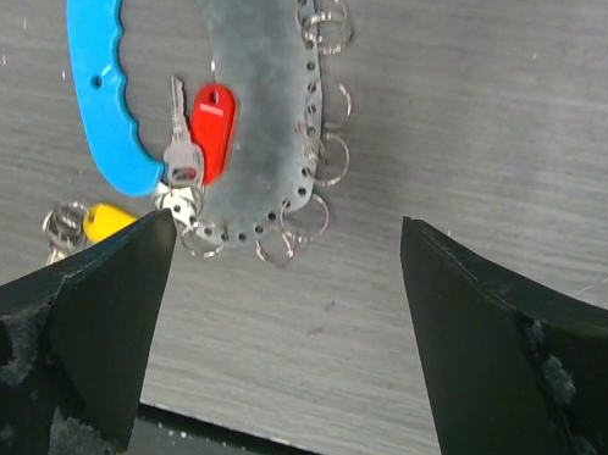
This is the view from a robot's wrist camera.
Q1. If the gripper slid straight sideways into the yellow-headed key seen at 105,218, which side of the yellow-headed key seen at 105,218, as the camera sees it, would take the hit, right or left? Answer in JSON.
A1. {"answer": "right"}

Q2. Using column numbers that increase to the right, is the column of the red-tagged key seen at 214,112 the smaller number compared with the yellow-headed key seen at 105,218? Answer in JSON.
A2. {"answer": "no"}

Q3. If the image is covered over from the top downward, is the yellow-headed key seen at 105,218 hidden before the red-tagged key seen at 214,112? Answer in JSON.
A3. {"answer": "no"}

